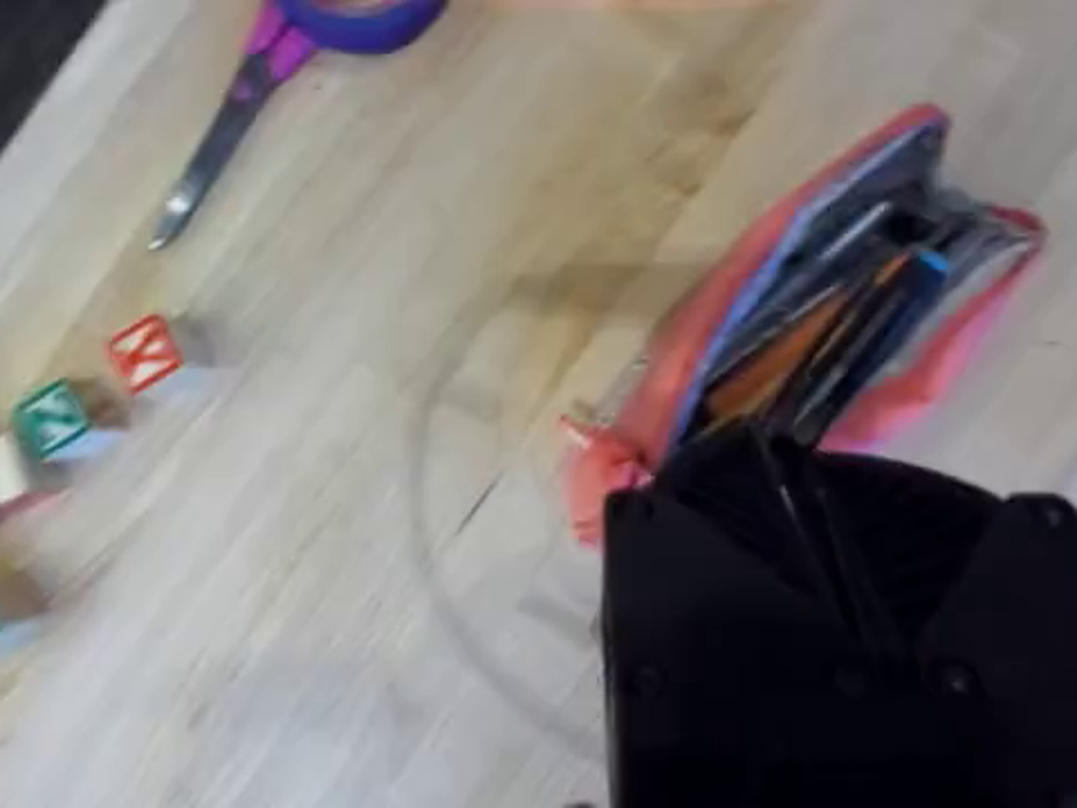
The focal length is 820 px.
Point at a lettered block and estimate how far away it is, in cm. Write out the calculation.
Position in the image: (66, 416)
Edge pixels: (48, 384), (84, 457)
Size in pixels = √((84 − 48)² + (457 − 384)²) = 81 px
Actual size ≈ 3.9 cm
Depth = focal length × actual size ÷ size in pixels = 820 × 3.9 ÷ 81 = 39.5 cm
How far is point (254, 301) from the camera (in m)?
0.419
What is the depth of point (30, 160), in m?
0.434
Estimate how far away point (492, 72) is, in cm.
41.8
